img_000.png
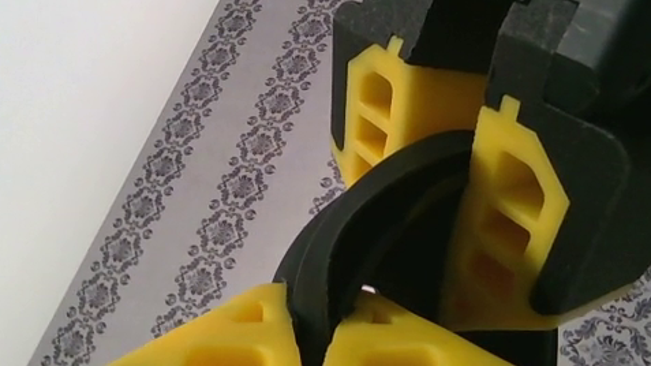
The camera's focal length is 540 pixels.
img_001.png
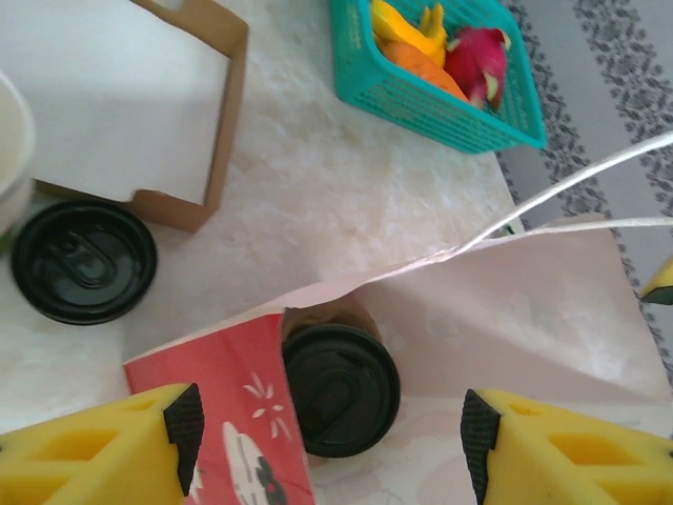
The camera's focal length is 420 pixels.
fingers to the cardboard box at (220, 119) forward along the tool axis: 35 centimetres
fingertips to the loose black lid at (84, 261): 27 centimetres
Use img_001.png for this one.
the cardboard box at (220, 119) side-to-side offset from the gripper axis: left by 11 centimetres
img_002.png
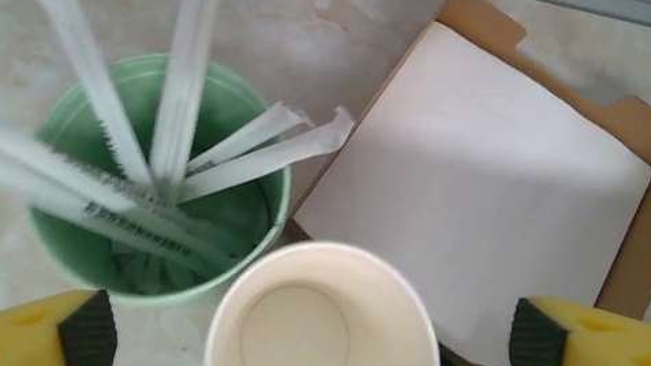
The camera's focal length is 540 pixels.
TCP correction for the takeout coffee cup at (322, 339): right by 1 centimetre and down by 17 centimetres
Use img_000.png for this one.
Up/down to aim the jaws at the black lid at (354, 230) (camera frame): up
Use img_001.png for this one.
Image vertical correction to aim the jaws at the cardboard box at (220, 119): up
